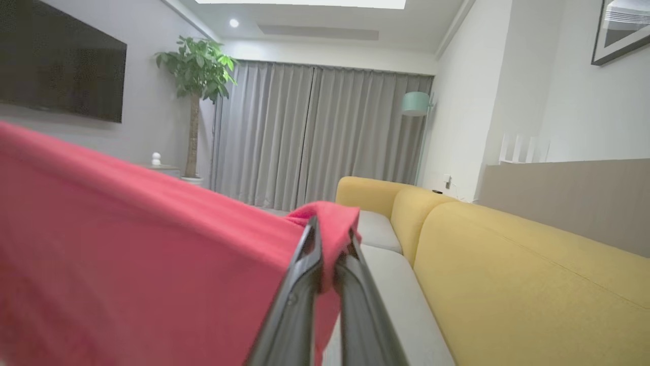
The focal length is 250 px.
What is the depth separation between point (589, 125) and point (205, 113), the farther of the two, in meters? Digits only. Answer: 2.43
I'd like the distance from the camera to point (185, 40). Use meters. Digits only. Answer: 2.64
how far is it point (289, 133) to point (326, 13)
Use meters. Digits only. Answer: 1.47
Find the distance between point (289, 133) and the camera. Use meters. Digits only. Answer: 3.51
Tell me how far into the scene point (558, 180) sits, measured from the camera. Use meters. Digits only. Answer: 0.83
